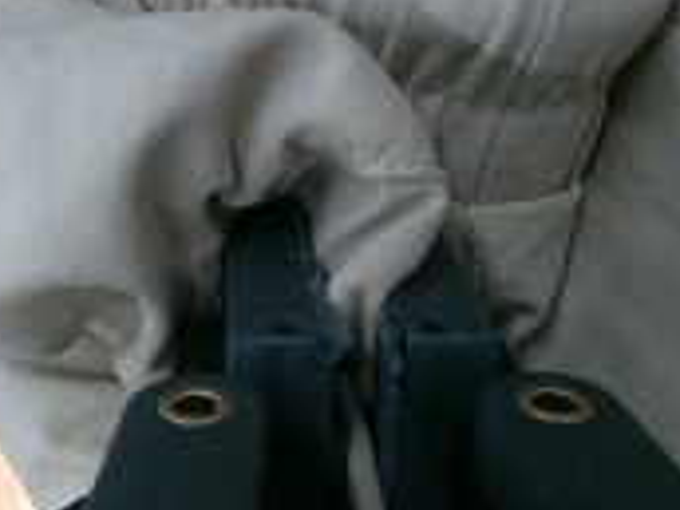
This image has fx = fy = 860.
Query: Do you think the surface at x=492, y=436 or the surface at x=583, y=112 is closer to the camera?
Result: The surface at x=492, y=436, it seems.
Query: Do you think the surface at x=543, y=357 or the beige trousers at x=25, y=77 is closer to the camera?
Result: The beige trousers at x=25, y=77, it seems.
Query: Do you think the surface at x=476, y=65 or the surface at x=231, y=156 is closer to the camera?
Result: The surface at x=231, y=156, it seems.
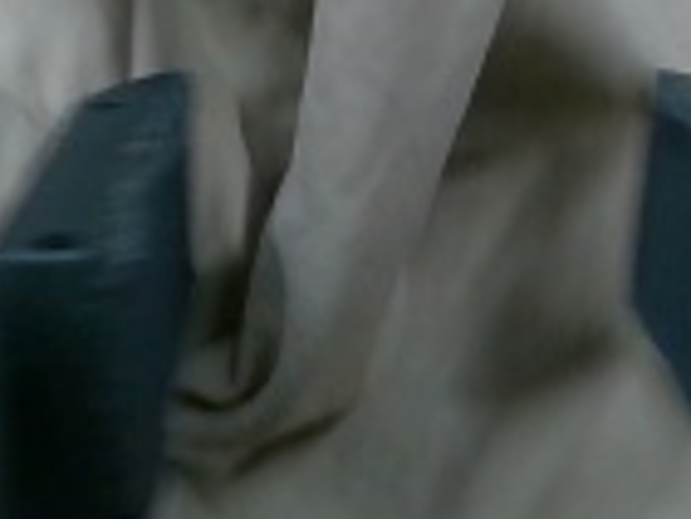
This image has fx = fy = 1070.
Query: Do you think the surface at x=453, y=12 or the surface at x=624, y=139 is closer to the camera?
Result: The surface at x=453, y=12, it seems.
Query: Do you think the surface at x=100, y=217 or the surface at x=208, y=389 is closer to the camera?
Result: The surface at x=100, y=217, it seems.
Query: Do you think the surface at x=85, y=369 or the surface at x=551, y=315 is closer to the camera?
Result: The surface at x=85, y=369, it seems.
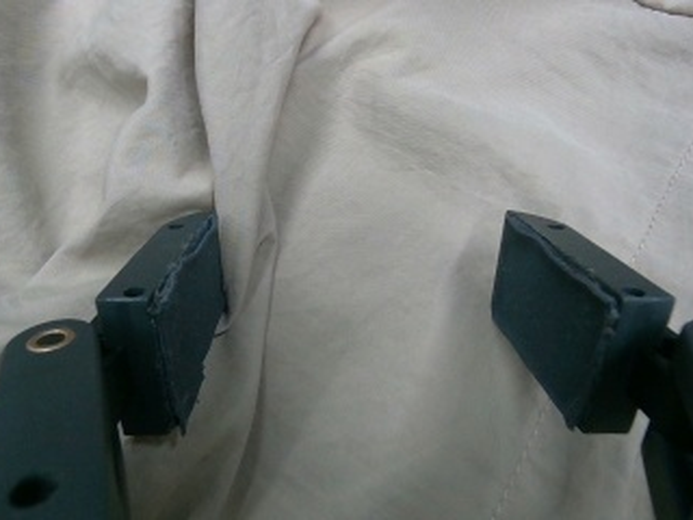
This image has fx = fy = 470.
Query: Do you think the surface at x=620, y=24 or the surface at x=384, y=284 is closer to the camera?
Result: The surface at x=384, y=284, it seems.
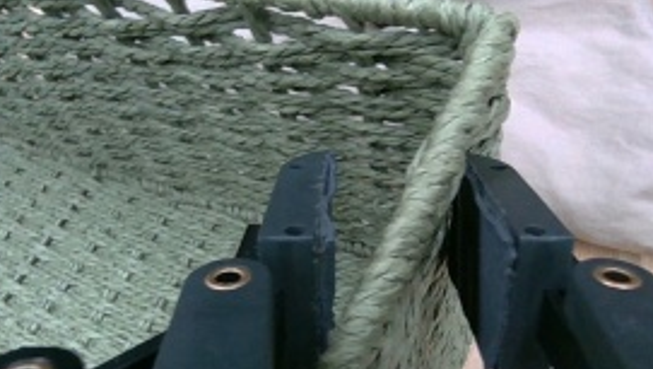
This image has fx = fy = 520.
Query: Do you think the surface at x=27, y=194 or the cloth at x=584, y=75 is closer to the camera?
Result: The cloth at x=584, y=75, it seems.
